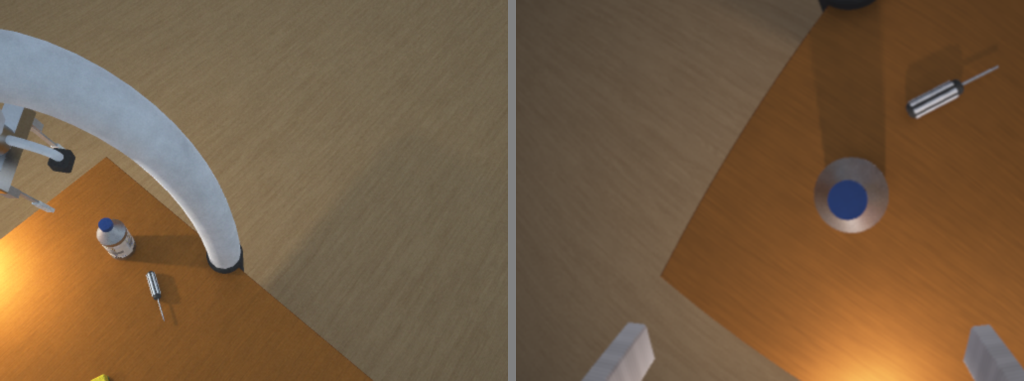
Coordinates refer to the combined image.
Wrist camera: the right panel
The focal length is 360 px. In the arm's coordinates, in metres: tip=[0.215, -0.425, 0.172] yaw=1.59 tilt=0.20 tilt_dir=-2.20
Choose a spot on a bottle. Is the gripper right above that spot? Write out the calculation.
Bottle: at (851, 194)
Spot straight below the gripper: (851, 228)
Offset right in the image ≈ 0.001 m
Offset up in the image ≈ 0.032 m
Image right, in the arm's axes = (cos(yaw), sin(yaw)) = (cos(1.59), sin(1.59)) = (-0.019, 1.000)
Image up, in the arm's axes = (-sin(yaw), cos(yaw)) = (-1.000, -0.019)
Move = offset right · image right + offset up · image up = 0.001 · (-0.019, 1.000) + 0.032 · (-1.000, -0.019) = (-0.032, 0.000) m
Goal = tip + move = (0.215, -0.425) + (-0.032, 0.000) = (0.183, -0.425) m
Distance to move = √((-0.032)² + 0.000²) = 0.032 m
Lined up (within 0.02 m)? 0.032 ≥ 0.02, so no
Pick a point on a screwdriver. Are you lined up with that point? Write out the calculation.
Screwdriver: at (939, 96)
Spot straight below the gripper: (851, 228)
Offset right in the image ≈ 0.089 m
Offset up in the image ≈ 0.130 m
Image right, in the arm's axes = (cos(yaw), sin(yaw)) = (cos(1.59), sin(1.59)) = (-0.019, 1.000)
Image up, in the arm's axes = (-sin(yaw), cos(yaw)) = (-1.000, -0.019)
Move = offset right · image right + offset up · image up = 0.089 · (-0.019, 1.000) + 0.130 · (-1.000, -0.019) = (-0.132, 0.087) m
Goal = tip + move = (0.215, -0.425) + (-0.132, 0.087) = (0.083, -0.338) m
Distance to move = √((-0.132)² + 0.087²) = 0.158 m
Lined up (within 0.02 m)? 0.158 ≥ 0.02, so no
